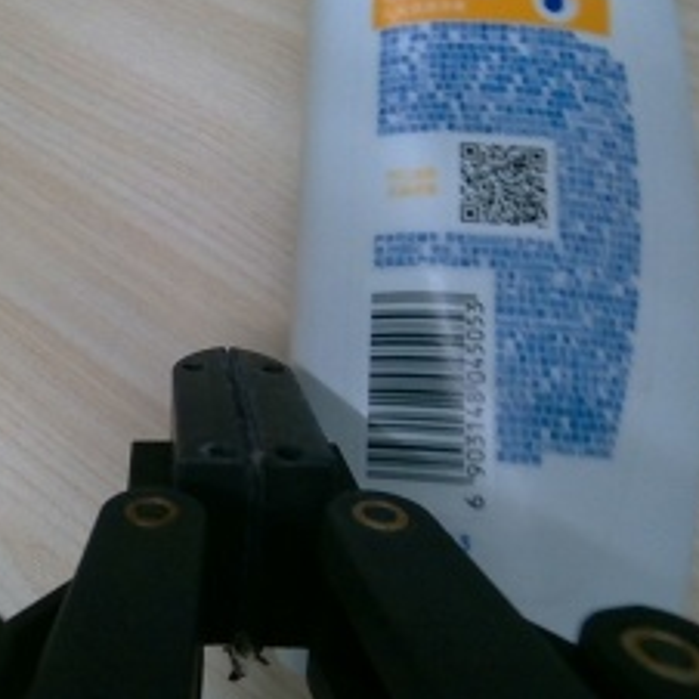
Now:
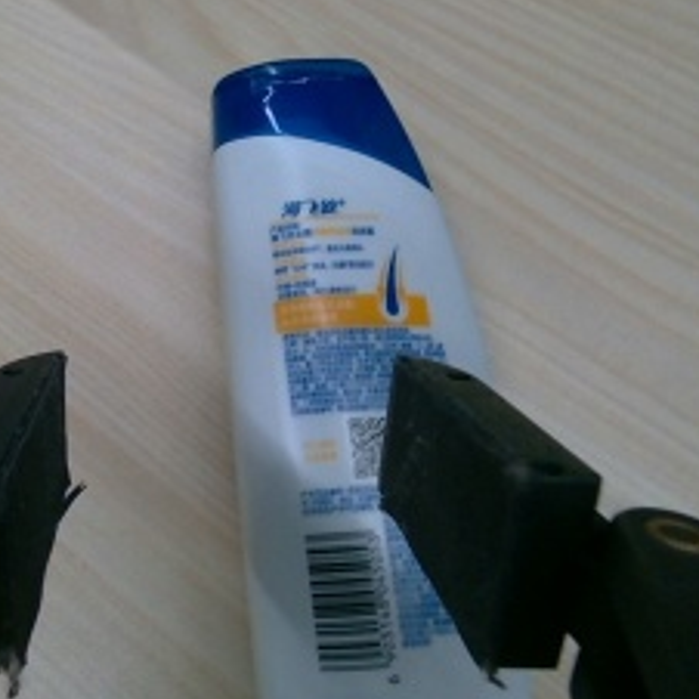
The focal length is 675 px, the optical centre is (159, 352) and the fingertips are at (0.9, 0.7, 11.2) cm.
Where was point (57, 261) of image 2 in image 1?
[115, 63]
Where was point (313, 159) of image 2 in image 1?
out of view
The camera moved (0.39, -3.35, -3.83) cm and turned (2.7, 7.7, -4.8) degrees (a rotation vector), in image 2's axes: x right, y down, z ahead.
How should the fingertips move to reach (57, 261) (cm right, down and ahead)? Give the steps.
Same point in image 1: (115, 63)
Lens distortion: small
Corrected for the turn = (115, 63) rotated by (-2.7, -7.7, 4.8) degrees = (48, 89)
Disparity in y = 89 − 261 = -172 px
Pixels from centre = 89 − 352 = -263 px
Depth = (focal length × move down − pixels from centre × move ahead) ÷ disparity = (675 × (-3.35) − (-263) × (-3.83)) ÷ (-172) = (-2261.25 − 1007.29) ÷ (-172) = -3268.54 ÷ (-172) = 19.0 cm
Right of the camera = (x − centre x) × depth ÷ focal length = (57 − 159) × 19.0 ÷ 675 = -2.9 cm
Down from the camera = (y − centre y) × depth ÷ focal length = (261 − 352) × 19.0 ÷ 675 = -2.6 cm
From the fingertips = (right, down, depth) − fingertips = (-2.9, -2.6, 19.0) − (0.9, 0.7, 11.2) = (-3.8, -3.3, 7.8) cm
Is that point where the fingertips would close? no
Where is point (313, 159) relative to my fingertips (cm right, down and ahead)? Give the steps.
Same point in image 1: out of view, so can't triangulate
Depth by eye ≈ 15.6 cm
Right of the camera = (x − centre x) × depth ÷ focal length = (313 − 159) × 15.6 ÷ 675 = 3.6 cm
Down from the camera = (y − centre y) × depth ÷ focal length = (159 − 352) × 15.6 ÷ 675 = -4.5 cm
From the fingertips = (right, down, depth) − fingertips = (3.6, -4.5, 15.6) − (0.9, 0.7, 11.2) = (2.7, -5.2, 4.4) cm
Is that point where the fingertips would close? no
